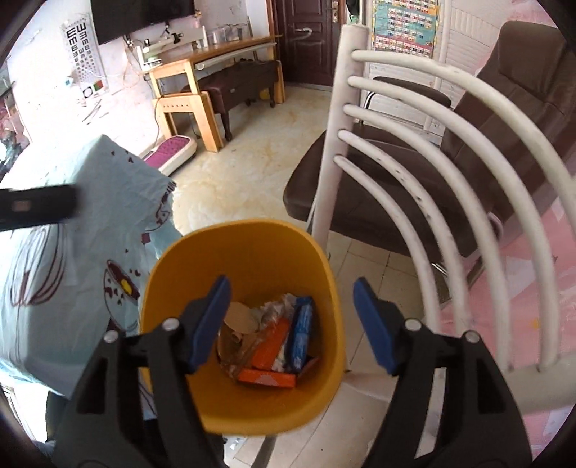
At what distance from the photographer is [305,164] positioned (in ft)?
2.259

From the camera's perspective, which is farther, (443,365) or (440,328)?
(440,328)

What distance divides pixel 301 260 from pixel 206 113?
1393 mm

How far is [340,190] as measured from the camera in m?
0.565

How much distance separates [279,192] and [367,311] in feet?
3.706

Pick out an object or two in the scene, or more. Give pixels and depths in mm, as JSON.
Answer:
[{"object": "wrappers", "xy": [274, 342], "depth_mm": 327}]

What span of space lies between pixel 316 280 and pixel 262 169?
1.164m

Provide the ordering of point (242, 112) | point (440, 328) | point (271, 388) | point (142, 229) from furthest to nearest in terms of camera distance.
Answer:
1. point (242, 112)
2. point (142, 229)
3. point (271, 388)
4. point (440, 328)

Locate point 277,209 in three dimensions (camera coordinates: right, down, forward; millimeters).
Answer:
(-70, -90, 1123)

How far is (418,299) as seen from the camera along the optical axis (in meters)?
0.758

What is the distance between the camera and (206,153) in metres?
1.494

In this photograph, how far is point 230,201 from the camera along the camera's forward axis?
117.6 cm

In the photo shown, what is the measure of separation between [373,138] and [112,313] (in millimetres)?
863

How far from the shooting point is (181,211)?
1155mm

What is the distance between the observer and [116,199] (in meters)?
0.299

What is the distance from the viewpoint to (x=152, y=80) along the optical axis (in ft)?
3.861

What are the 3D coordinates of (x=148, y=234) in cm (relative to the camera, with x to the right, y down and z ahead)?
(-31.5, 1.7, 41.8)

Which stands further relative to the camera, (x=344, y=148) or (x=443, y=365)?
(x=344, y=148)
